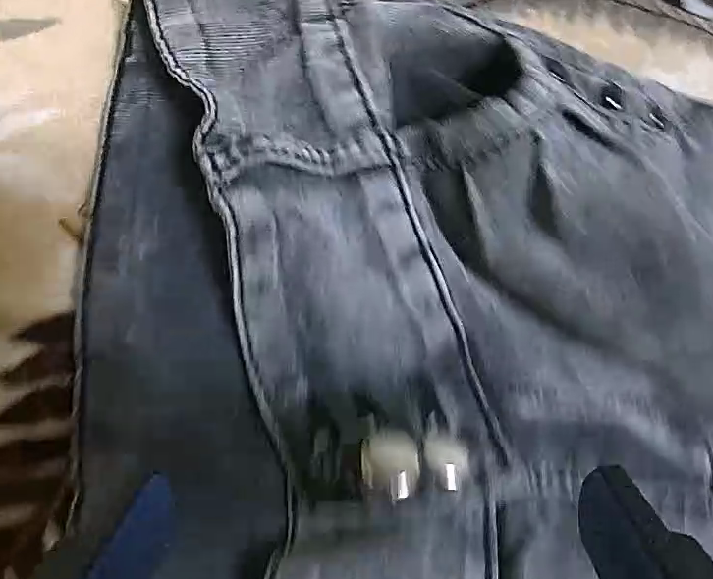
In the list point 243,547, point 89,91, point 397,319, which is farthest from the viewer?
point 89,91

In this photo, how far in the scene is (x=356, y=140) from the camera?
0.623ft

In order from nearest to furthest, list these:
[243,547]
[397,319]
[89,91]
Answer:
[243,547] < [397,319] < [89,91]

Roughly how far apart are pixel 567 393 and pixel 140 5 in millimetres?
206

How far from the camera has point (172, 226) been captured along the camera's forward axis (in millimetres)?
180

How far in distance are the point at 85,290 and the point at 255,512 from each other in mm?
83

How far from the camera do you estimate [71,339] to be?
168 mm

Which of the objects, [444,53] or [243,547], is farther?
[444,53]

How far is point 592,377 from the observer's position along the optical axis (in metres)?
0.19

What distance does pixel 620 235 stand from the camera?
0.18m

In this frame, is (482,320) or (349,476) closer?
(349,476)

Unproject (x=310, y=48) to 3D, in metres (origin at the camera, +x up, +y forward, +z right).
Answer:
(0.083, 0.196, -0.016)

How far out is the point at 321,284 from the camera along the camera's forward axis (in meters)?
0.17

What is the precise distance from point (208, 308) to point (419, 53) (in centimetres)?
11.6

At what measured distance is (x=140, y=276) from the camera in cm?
17.3

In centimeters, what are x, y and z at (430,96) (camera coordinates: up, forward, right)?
(6.7, 20.0, 2.5)

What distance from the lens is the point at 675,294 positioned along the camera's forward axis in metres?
0.17

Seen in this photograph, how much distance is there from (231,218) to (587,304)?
11.4 cm

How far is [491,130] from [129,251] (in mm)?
118

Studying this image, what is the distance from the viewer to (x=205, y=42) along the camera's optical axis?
0.19 meters

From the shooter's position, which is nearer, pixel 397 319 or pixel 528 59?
pixel 397 319

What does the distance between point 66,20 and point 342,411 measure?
0.626 ft

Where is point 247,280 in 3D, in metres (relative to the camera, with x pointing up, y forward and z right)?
(0.003, 0.169, -0.031)
